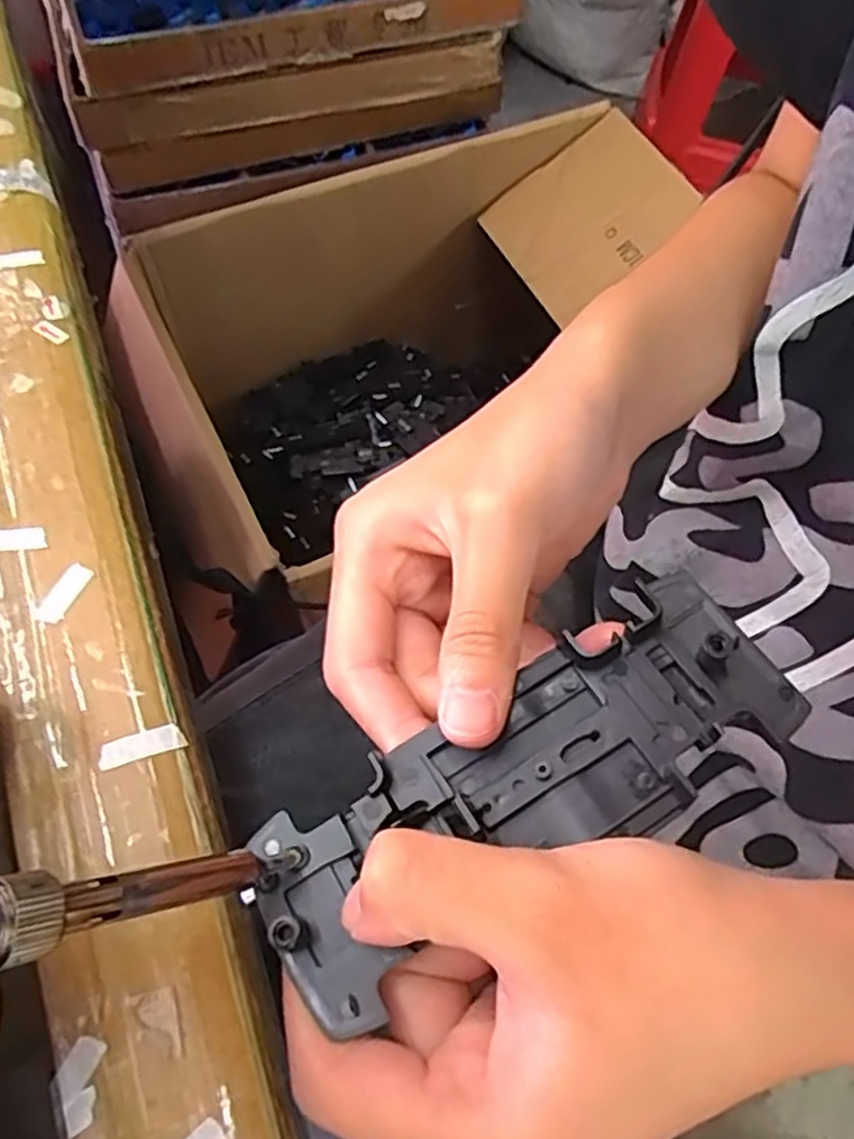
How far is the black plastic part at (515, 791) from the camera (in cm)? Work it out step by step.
Edge pixels: (279, 958), (740, 634)
Actual size ≈ 12.8 cm
Apparent size = sqrt((740 - 279)^2 + (958 - 634)^2) = 563 px
Focal length ≈ 760 px
Depth = focal length * actual size / apparent size = 760 * 12.8 / 563 = 17.3 cm
